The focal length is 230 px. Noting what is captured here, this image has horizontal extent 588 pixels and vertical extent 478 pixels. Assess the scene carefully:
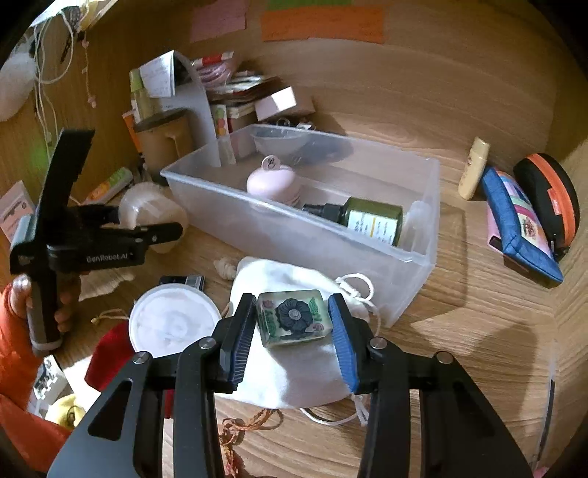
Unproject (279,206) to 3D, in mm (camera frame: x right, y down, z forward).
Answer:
(-7, -24, 144)

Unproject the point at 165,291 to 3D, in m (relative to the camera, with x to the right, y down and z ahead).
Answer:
(-0.085, 0.032, 0.136)

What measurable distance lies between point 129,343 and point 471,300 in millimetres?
304

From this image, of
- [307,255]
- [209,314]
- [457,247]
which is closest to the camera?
[209,314]

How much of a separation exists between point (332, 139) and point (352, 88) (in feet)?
0.468

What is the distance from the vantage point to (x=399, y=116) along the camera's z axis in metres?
0.290

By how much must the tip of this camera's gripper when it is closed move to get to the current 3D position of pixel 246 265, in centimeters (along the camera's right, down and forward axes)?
(-3.5, -2.0, 4.0)

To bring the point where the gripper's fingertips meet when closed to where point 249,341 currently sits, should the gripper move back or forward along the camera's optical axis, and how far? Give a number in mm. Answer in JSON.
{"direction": "back", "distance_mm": 36}

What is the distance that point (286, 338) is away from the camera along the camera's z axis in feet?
0.341

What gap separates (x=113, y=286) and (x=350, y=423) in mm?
258

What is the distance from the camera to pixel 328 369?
0.353 ft

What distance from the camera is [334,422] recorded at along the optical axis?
0.110 meters

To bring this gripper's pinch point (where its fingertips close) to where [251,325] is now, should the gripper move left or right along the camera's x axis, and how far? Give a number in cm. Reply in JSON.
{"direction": "left", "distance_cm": 1.9}

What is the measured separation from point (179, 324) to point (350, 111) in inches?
14.82

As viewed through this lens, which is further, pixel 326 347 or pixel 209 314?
pixel 209 314

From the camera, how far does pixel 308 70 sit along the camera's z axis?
29.7 centimetres

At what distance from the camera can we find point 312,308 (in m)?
0.115

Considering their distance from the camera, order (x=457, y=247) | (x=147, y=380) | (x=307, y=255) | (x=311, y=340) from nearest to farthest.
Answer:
(x=147, y=380) → (x=311, y=340) → (x=307, y=255) → (x=457, y=247)

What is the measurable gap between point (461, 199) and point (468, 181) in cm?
3.1

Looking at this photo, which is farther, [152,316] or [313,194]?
[313,194]

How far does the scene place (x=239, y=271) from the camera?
0.556 feet

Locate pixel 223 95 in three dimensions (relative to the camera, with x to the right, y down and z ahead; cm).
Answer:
(-10.1, -22.3, 27.8)

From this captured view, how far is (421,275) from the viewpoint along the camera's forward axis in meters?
0.109

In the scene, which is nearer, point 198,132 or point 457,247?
point 457,247

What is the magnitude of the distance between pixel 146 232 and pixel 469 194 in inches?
16.64

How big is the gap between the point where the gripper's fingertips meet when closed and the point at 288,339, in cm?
2.7

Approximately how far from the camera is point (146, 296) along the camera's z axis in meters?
0.130
